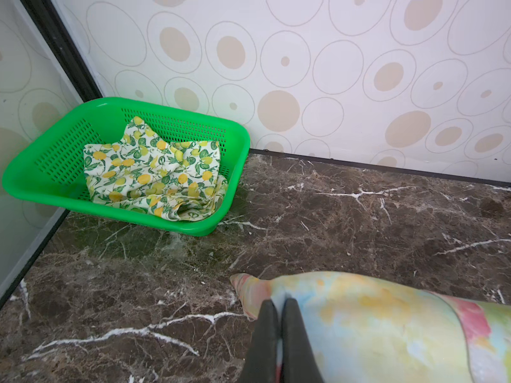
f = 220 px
(1) Does the green basket stretch wider than 80 centimeters?
Solution: nope
